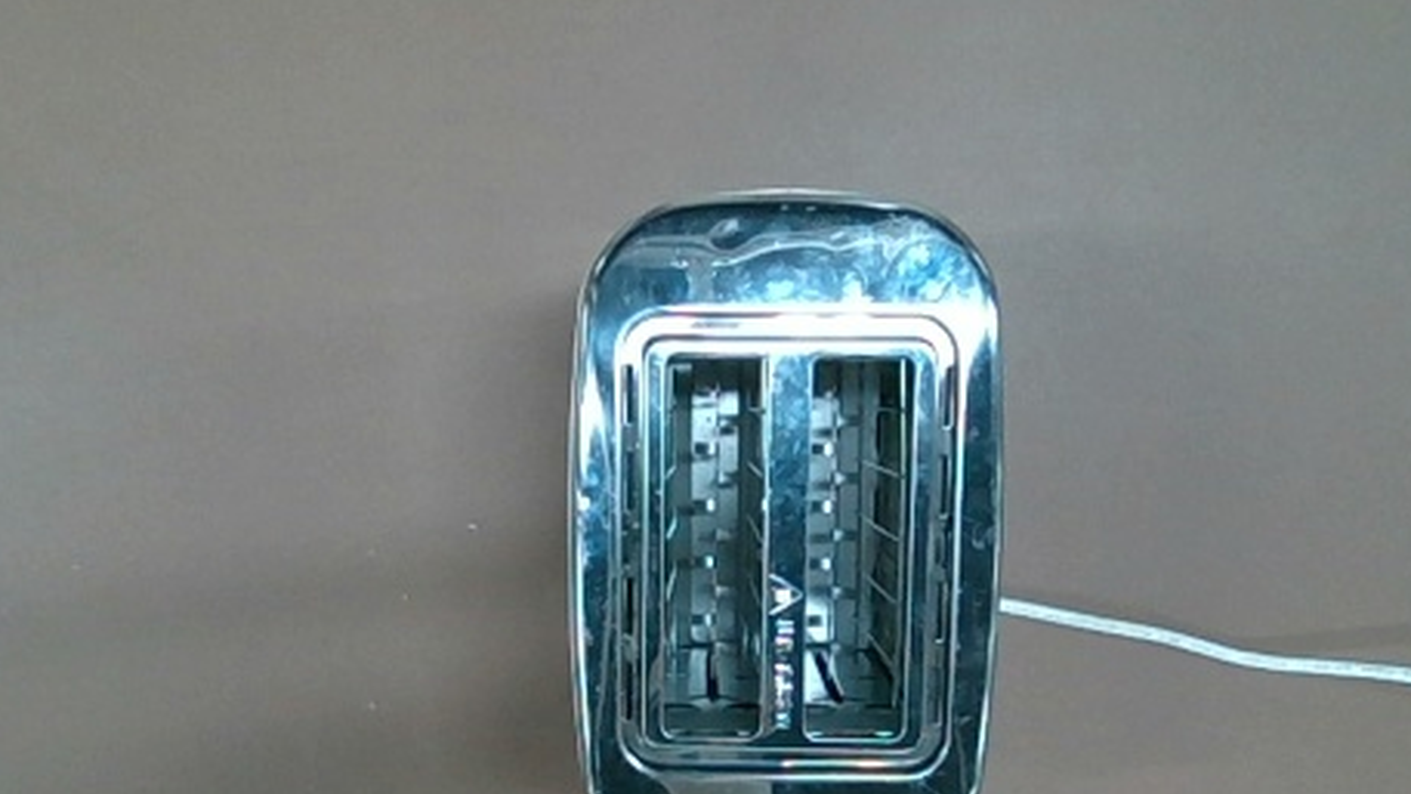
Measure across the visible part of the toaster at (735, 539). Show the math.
Actual size ≈ 15.1 cm
Edge pixels: (573, 544), (999, 533)
Size in the image = √((999 − 573)² + (544 − 533)²) = 426 px
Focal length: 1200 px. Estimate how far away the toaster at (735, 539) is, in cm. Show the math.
Distance from the camera = focal length × actual size / size in the image = 1200 × 15.1 / 426 = 42.5 cm
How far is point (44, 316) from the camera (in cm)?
59.7
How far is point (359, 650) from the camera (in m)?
0.613
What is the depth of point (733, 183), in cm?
57.9
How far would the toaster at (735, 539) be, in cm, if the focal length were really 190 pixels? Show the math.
Distance from the camera = focal length × actual size / size in the image = 190 × 15.1 / 426 = 6.7 cm
